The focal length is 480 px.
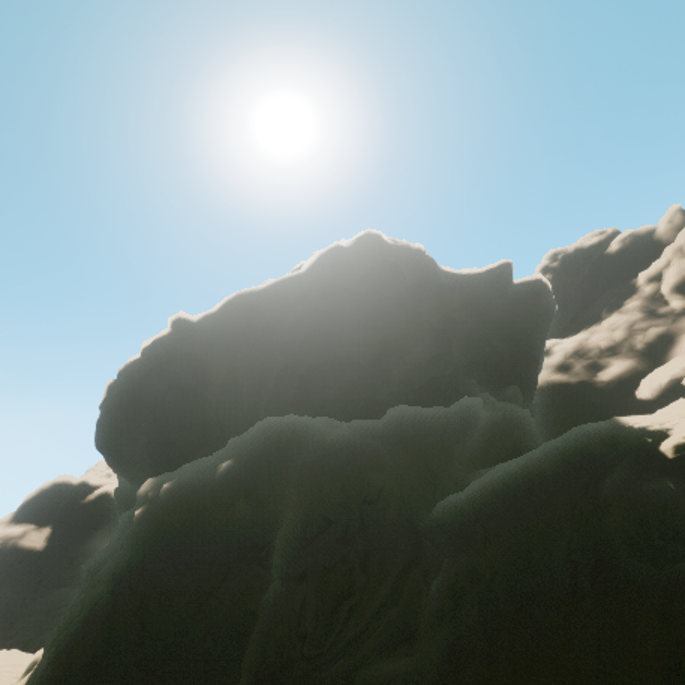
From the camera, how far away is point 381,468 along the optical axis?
22.6 metres

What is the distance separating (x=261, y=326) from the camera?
43.0 metres

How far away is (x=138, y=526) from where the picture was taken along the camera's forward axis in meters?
21.5

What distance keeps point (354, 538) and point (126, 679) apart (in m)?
10.1

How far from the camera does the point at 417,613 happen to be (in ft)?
70.8

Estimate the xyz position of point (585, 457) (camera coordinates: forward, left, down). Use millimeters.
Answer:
(20180, -10448, 4972)

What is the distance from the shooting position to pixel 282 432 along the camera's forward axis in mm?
23504

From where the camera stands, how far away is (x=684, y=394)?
63.1 metres

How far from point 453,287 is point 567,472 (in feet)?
103

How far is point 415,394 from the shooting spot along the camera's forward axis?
1666 inches

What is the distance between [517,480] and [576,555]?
3280 mm

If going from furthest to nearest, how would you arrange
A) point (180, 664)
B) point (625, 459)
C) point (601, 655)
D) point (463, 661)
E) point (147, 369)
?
point (147, 369) → point (180, 664) → point (625, 459) → point (463, 661) → point (601, 655)

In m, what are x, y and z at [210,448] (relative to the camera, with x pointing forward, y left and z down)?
(41.67, 11.07, 9.02)

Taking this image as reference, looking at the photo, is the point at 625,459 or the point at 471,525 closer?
the point at 625,459

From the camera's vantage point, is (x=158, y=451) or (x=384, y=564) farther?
(x=158, y=451)

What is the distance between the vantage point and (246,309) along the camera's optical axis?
44.0m

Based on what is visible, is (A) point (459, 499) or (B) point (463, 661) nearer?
(B) point (463, 661)

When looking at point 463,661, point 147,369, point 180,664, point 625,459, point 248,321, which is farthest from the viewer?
point 147,369

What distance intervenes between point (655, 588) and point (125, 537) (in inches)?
825

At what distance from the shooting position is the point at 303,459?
21884 millimetres

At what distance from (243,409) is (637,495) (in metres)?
32.6

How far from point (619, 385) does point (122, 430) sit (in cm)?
7196
